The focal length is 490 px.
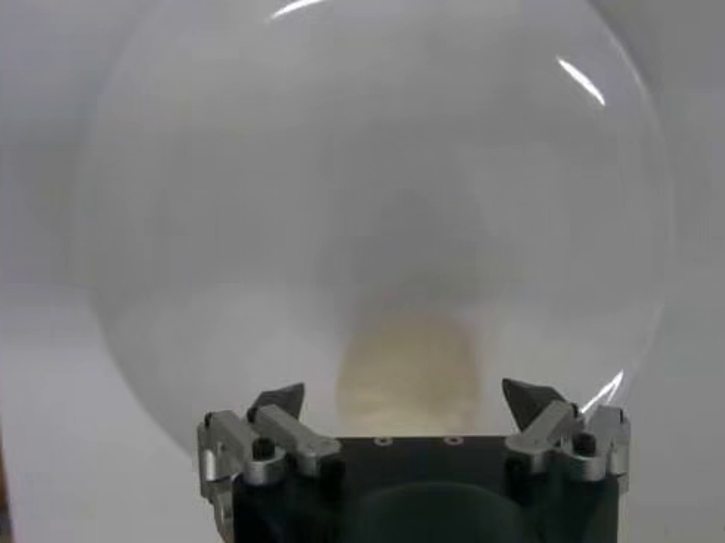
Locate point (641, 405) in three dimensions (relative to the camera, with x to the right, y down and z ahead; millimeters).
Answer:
(176, 84, 297)

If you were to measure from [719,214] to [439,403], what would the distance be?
0.680ft

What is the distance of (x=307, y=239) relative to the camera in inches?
10.49

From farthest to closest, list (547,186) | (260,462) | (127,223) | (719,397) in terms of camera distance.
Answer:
(719,397), (547,186), (127,223), (260,462)

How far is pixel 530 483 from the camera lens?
5.51 inches

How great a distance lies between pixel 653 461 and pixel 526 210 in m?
0.185

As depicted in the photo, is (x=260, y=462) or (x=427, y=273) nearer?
(x=260, y=462)

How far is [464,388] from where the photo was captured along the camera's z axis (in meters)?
0.282

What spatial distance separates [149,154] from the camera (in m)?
0.247

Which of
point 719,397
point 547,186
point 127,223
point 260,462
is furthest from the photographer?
point 719,397

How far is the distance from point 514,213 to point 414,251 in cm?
6.2

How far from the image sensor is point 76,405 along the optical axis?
26.7cm

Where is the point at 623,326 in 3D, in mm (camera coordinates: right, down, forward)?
(154, 32, 279)

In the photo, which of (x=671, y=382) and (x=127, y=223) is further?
(x=671, y=382)

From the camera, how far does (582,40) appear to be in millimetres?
254

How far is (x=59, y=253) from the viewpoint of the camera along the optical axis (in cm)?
26.0

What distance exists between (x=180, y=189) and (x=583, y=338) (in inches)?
9.40

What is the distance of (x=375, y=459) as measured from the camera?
6.01 inches

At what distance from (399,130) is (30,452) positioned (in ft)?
0.859

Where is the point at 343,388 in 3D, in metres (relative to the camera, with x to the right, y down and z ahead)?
(-0.011, 0.066, 0.276)

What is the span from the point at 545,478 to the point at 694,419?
22.9 centimetres

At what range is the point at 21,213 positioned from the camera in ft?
0.844
